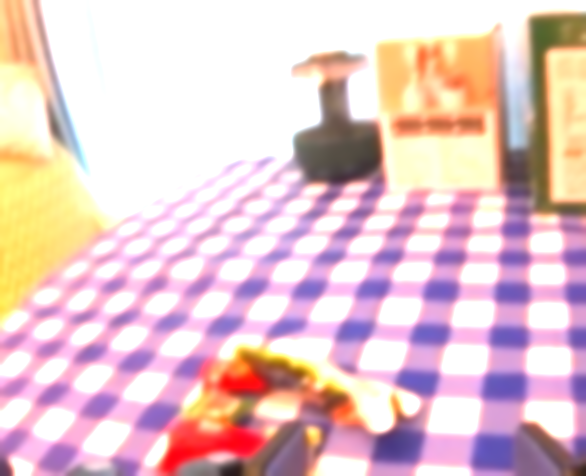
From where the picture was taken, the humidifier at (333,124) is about 721 millimeters away.
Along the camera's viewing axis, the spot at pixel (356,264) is 492 millimeters out.
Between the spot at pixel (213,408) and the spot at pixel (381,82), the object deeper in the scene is the spot at pixel (381,82).
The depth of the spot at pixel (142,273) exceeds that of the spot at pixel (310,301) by 117 millimeters.
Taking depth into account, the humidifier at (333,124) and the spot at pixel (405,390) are 457 millimeters apart.
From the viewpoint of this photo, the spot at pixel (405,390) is 334 millimeters away.
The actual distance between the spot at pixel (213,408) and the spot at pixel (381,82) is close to 417 millimeters.
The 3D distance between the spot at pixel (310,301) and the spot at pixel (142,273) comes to 208 millimeters.
